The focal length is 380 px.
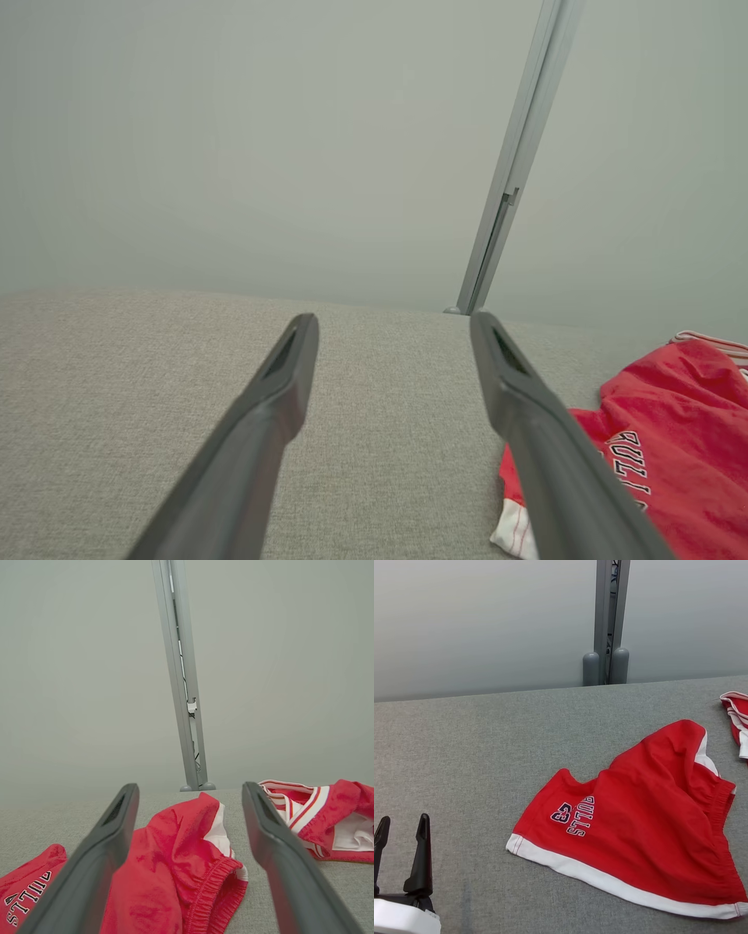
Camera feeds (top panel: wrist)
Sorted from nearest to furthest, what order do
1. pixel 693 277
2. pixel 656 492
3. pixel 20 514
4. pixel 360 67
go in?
pixel 20 514 → pixel 656 492 → pixel 360 67 → pixel 693 277

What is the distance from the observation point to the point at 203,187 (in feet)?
2.201

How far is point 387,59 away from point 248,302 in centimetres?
44.1

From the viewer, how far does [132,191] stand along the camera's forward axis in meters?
0.665

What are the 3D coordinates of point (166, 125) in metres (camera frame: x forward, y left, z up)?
(0.627, 0.320, 0.242)

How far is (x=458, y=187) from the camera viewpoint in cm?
70.6

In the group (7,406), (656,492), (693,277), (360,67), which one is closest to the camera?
(656,492)

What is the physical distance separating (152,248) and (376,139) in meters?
0.440

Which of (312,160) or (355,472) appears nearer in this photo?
(355,472)

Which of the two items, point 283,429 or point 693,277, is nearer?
point 283,429

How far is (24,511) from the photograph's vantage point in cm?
19.4

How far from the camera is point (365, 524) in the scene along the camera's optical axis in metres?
0.206

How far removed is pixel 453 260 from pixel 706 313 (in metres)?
0.693

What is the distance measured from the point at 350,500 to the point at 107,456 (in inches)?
5.79

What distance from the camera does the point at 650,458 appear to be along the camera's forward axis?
23.7 cm

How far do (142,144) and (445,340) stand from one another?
0.572m

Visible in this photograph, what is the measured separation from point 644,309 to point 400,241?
628 millimetres

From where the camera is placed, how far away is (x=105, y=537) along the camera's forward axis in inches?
7.35

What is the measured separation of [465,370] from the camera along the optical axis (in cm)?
35.5

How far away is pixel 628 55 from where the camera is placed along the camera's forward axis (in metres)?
0.634

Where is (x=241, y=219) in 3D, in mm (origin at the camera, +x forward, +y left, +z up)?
(700, 228, 106)

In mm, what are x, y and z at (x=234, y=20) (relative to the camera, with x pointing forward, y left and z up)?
(576, 200, 378)

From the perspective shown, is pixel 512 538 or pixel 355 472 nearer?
pixel 512 538
